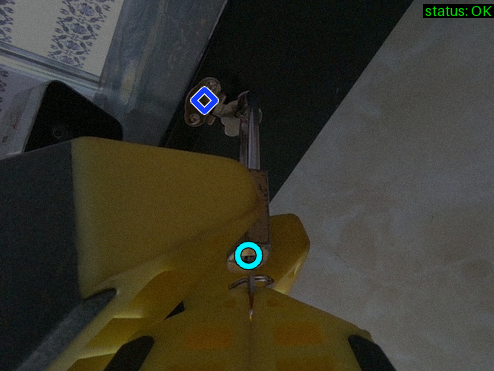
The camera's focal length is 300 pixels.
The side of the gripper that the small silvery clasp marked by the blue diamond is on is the left.
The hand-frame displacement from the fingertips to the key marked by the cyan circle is 0.001 m to the left, 0.016 m up and 0.002 m forward.
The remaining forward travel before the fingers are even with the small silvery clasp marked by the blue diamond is 0.052 m.
